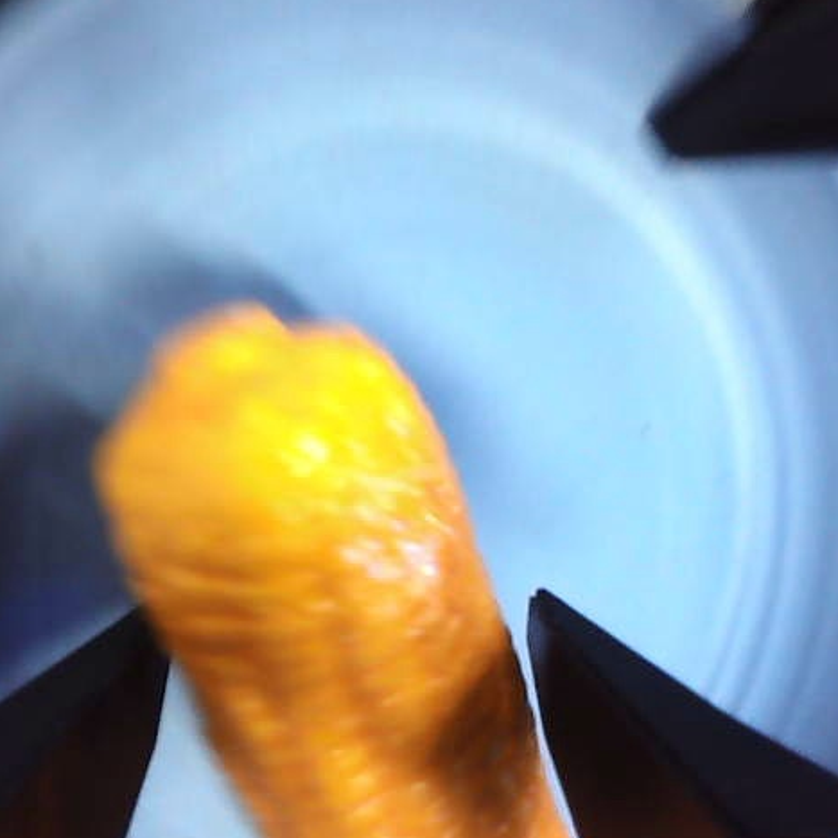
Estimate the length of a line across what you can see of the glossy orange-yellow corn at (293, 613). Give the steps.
True size ≈ 4.4 cm
Edge pixels: (170, 654), (477, 554)
Size in the image = √((477 − 170)² + (654 − 554)²) = 323 px
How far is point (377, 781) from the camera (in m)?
0.106
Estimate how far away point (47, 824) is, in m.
0.084
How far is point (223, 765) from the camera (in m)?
0.111
